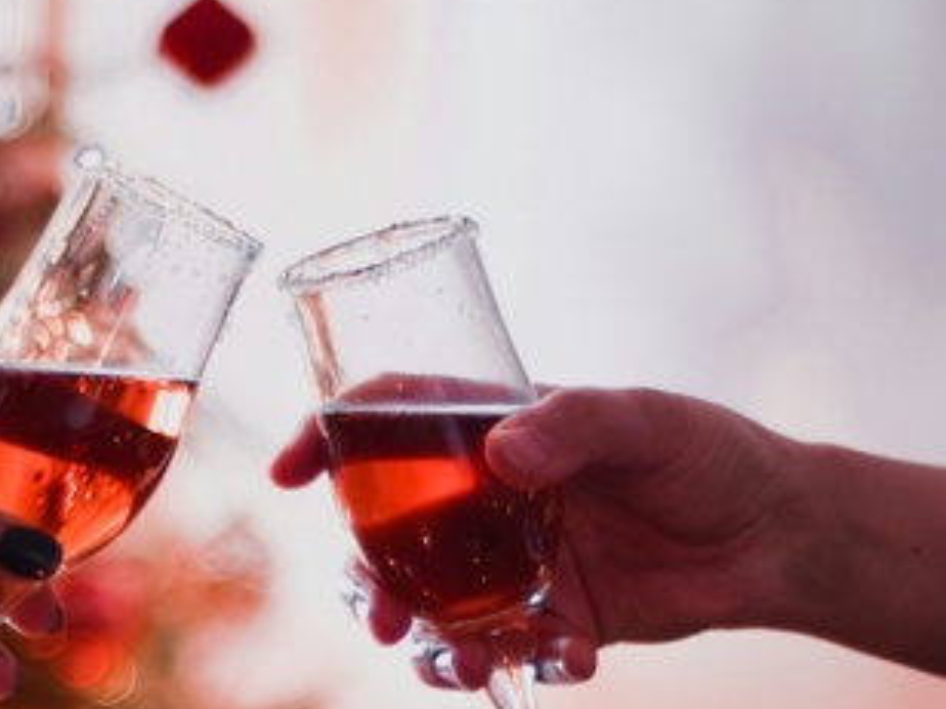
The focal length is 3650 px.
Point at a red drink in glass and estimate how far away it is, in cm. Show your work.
Pixel: (440, 514)
Edges: (345, 403), (526, 612)
Span in pixels = √((526 - 345)² + (612 - 403)²) = 276 px
True span ≈ 8.0 cm
Distance from the camera = focal length · true span / span in pixels = 3650 · 8.0 / 276 = 105.8 cm
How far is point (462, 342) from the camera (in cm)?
103.0
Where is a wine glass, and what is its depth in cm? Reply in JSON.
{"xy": [44, 461], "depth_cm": 108.1}
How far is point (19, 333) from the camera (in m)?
1.063
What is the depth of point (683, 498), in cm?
126.4
